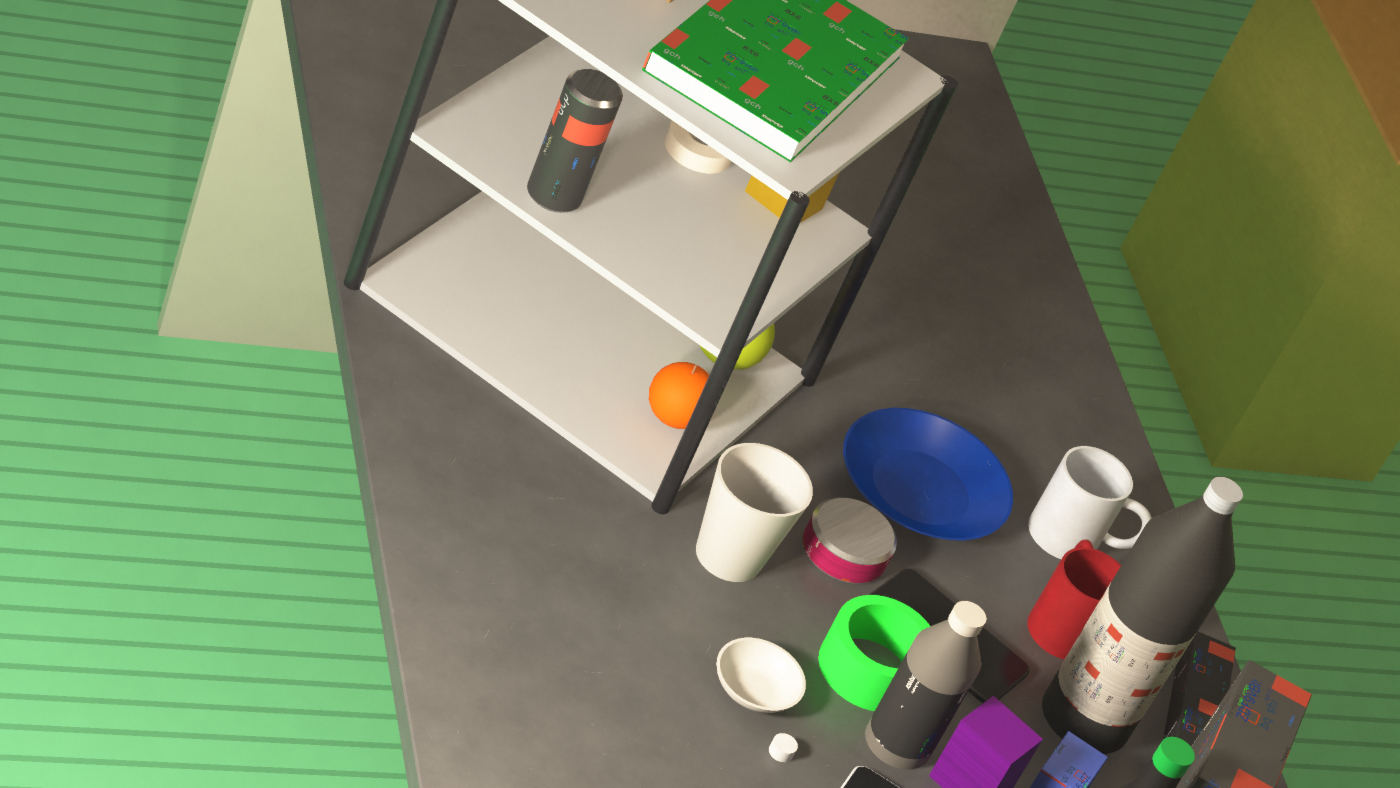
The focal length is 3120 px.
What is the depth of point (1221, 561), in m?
2.720
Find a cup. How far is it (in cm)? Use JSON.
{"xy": [750, 509], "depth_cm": 279.8}
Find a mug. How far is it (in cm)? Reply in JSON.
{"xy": [1070, 598], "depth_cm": 290.2}
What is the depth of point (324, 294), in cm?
375.1
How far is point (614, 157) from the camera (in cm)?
294.4
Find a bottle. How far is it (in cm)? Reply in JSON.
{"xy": [1145, 620], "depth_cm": 275.5}
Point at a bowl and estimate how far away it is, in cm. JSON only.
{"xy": [760, 675], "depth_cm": 279.7}
